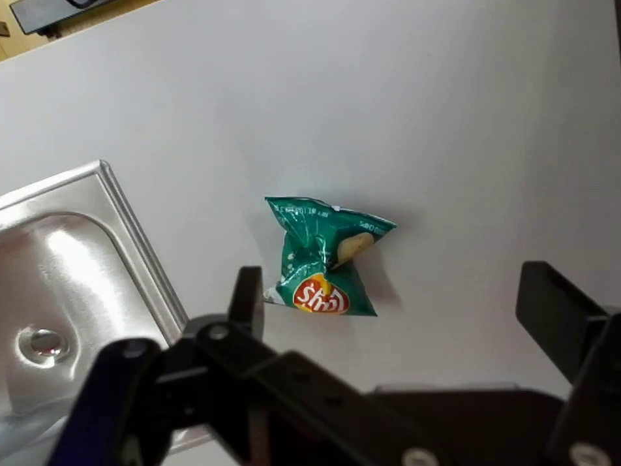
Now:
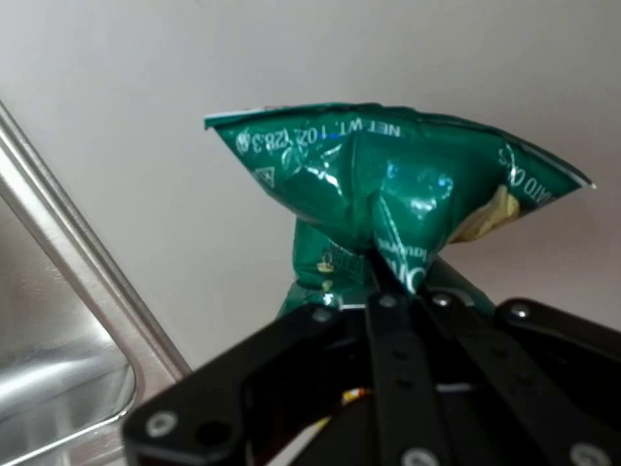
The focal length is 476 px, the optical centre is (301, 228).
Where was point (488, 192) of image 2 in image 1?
moved
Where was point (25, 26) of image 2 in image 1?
[171, 211]
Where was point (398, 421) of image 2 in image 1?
on the gripper
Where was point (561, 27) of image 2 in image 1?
[454, 224]
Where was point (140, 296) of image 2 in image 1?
hidden
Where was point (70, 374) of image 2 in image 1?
hidden
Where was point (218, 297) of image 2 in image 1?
hidden
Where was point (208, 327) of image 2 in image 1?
hidden
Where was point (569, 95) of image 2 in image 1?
[459, 257]
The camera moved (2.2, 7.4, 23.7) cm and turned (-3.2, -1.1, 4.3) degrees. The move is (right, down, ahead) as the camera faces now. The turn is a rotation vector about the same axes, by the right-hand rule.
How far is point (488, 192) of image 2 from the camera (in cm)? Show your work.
Match in image 1: it moved, so can't triangulate
Depth by eye ≈ 13.2 cm
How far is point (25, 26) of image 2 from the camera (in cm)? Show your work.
Match in image 1: (171, 211)
Lens distortion: small
Corrected for the turn = (171, 211) rotated by (3.2, 1.1, -4.3) degrees = (178, 194)
Shift in y = 194 - 26 = 168 px
Pixels from centre = 194 - 228 = -34 px
Depth = (focal length * move down - pixels from centre * move ahead) / shift = (476 * 7.4 - (-34) * 23.7) / 168 = (3522.4 - (-805.8)) / 168 = 4328.2 / 168 = 25.8 cm
